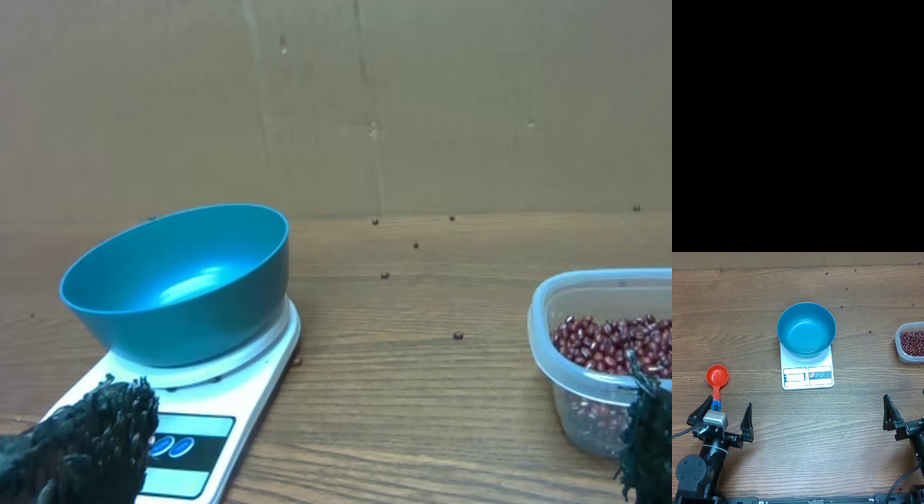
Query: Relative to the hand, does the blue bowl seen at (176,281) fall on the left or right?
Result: left
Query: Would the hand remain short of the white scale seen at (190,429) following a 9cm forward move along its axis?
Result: yes
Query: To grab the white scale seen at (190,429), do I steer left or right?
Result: left
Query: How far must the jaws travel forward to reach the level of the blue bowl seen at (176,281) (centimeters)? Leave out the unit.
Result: 30.8
